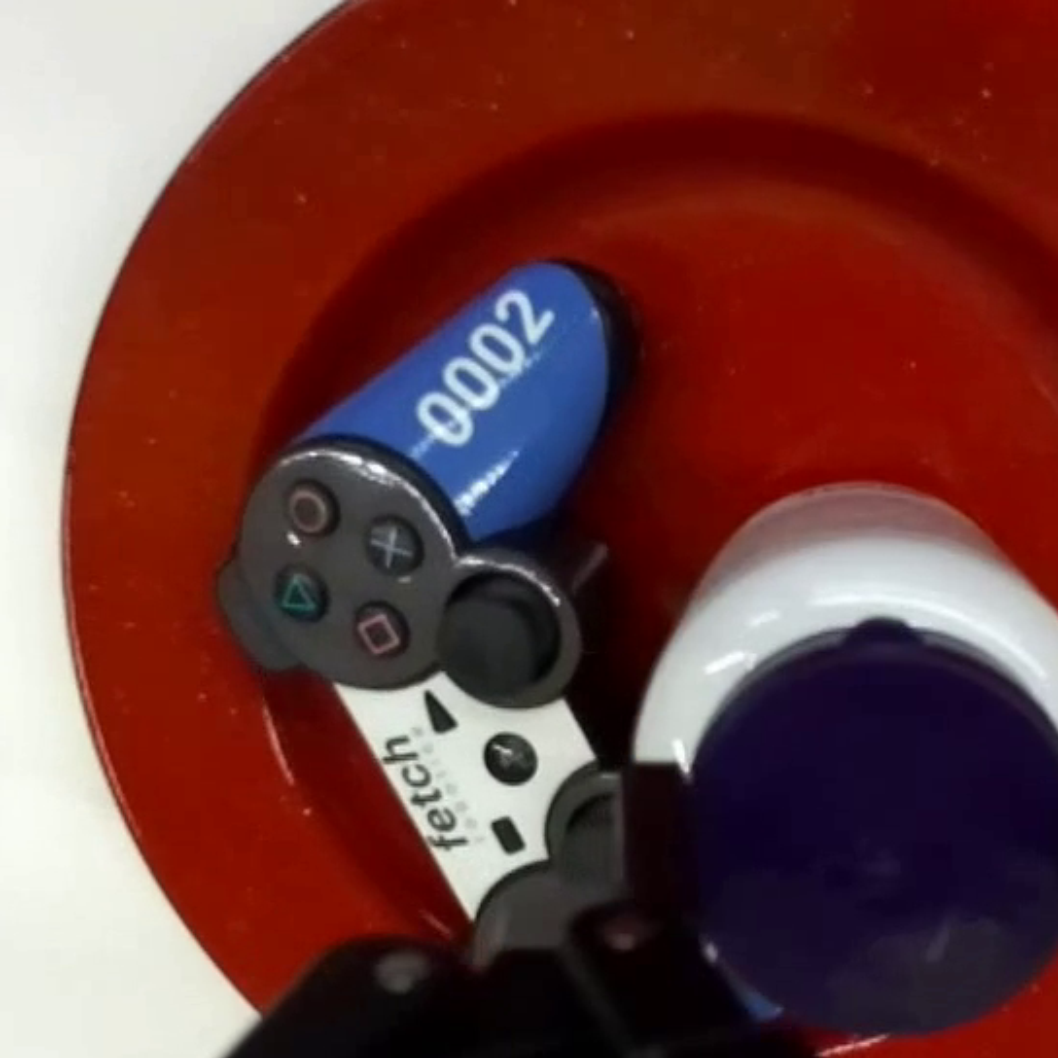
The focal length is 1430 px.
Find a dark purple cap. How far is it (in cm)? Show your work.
Location: (881, 775)
Edge pixels: (885, 621), (885, 1033)
Apparent span = 1033 − 621 = 412 px
Actual span ≈ 4.7 cm
Depth = focal length × actual span ÷ apparent span = 1430 × 4.7 ÷ 412 = 16.3 cm
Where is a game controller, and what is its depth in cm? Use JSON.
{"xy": [397, 596], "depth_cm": 25.6}
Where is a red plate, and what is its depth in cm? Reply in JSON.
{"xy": [969, 246], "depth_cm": 26.2}
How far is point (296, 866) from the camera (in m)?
0.304
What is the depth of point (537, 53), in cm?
25.3
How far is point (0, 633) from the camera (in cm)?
32.3
